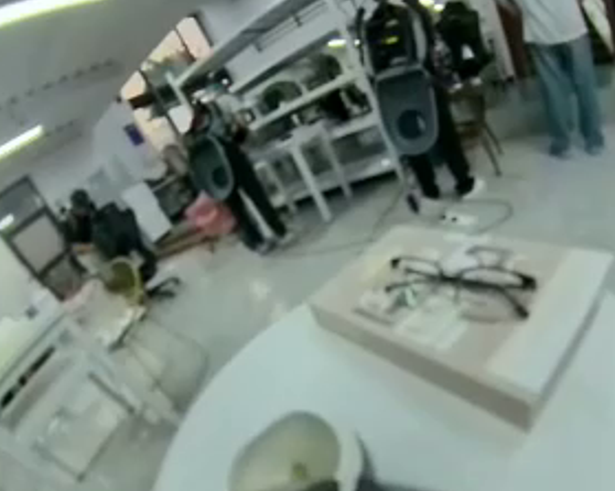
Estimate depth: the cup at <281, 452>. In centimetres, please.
20.5 centimetres

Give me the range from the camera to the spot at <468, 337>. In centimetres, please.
23.1 centimetres

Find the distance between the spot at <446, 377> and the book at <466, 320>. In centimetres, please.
5.1 centimetres

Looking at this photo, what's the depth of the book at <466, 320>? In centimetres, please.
24.6 centimetres

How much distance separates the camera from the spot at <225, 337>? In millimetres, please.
2043 millimetres

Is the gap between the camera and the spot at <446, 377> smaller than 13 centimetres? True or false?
False

